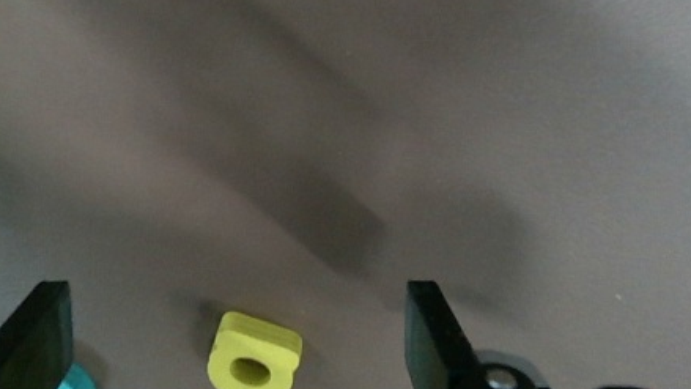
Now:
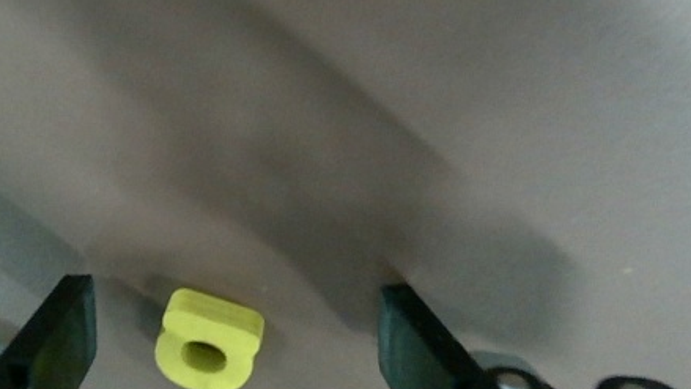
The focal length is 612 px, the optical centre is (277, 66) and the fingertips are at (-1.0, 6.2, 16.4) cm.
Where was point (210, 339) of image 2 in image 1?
[256, 356]
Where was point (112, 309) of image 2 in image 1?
[169, 331]
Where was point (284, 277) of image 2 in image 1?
[320, 300]
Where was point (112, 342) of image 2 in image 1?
[167, 360]
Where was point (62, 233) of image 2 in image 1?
[127, 261]
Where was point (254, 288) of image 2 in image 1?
[293, 311]
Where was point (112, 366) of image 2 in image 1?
[166, 382]
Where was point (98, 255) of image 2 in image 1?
[158, 281]
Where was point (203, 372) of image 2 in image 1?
[250, 385]
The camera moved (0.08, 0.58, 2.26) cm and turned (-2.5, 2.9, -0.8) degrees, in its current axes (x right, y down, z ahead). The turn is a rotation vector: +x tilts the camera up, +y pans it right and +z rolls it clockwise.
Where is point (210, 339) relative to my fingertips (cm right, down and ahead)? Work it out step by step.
In image 1: (256, 356)
Lens distortion: small
With the camera's turn undone = (256, 356) rotated by (2.5, -2.9, 0.8) degrees = (222, 324)
Parallax in y = 324 - 339 = -15 px
Pixels from centre = 324 - 66 = 258 px
Depth = (focal length × move down - pixels from centre × move ahead) / parallax = (612 × 0.58 - 258 × 2.26) / (-15) = (354.96 - 583.08) / (-15) = -228.12 / (-15) = 15.2 cm
Right of the camera = (x - centre x) × depth / focal length = (210 - 277) × 15.2 / 612 = -1.7 cm
Down from the camera = (y - centre y) × depth / focal length = (339 - 66) × 15.2 / 612 = 6.8 cm
Offset = (right, down, depth) - fingertips = (-1.7, 6.8, 15.2) - (-1.0, 6.2, 16.4) = (-0.7, 0.6, -1.2) cm
Between the fingers? yes
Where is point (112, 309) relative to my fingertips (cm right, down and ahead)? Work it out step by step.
In image 1: (169, 331)
Lens distortion: small
With the camera's turn undone = (169, 331) rotated by (2.5, -2.9, 0.8) degrees = (135, 301)
Parallax in x = 135 - 112 = 23 px
Pixels from centre = 135 - 277 = -142 px
Depth = (focal length × move right - pixels from centre × move ahead) / parallax = (612 × 0.08 - (-142) × 2.26) / 23 = (48.96 - (-320.92)) / 23 = 369.88 / 23 = 16.1 cm
Right of the camera = (x - centre x) × depth / focal length = (112 - 277) × 16.1 / 612 = -4.3 cm
Down from the camera = (y - centre y) × depth / focal length = (309 - 66) × 16.1 / 612 = 6.4 cm
Offset = (right, down, depth) - fingertips = (-4.3, 6.4, 16.1) - (-1.0, 6.2, 16.4) = (-3.3, 0.2, -0.3) cm
Between the fingers? maybe
